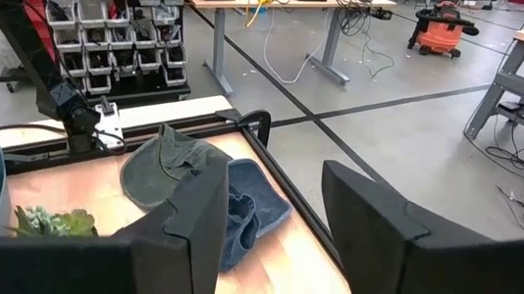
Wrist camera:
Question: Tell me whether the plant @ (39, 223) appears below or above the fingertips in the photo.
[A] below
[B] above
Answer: A

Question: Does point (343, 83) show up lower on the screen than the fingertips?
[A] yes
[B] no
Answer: B

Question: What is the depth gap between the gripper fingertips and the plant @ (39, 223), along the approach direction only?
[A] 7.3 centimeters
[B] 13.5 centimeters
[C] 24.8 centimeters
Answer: C

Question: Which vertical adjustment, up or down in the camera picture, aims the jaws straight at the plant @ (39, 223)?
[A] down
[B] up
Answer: A

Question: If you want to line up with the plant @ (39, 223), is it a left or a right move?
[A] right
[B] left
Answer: B

